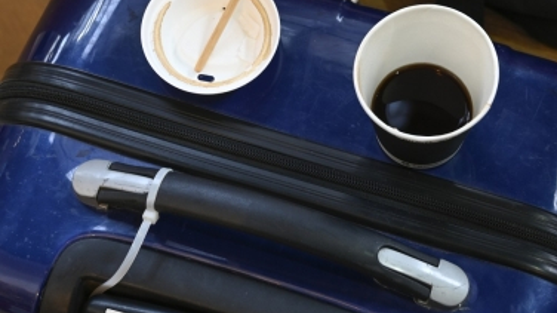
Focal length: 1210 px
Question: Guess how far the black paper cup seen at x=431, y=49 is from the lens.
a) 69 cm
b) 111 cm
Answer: a) 69 cm

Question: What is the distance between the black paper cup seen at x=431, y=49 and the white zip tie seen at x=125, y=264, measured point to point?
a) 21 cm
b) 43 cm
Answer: a) 21 cm

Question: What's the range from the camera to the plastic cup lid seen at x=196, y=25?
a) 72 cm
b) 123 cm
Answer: a) 72 cm

